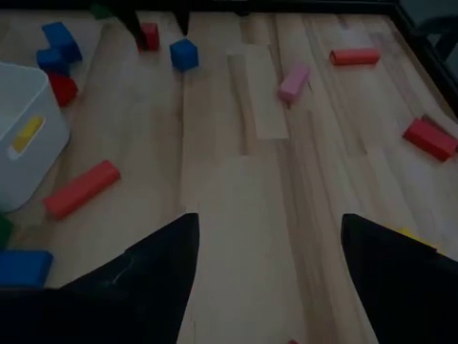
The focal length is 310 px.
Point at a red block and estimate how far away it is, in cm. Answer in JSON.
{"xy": [94, 181], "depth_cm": 32.8}
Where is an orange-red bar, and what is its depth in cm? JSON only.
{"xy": [343, 56], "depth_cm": 48.6}
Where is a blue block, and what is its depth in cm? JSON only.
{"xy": [4, 268], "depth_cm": 26.9}
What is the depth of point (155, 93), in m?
0.429
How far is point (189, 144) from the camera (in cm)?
38.0
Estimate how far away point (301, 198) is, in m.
0.347
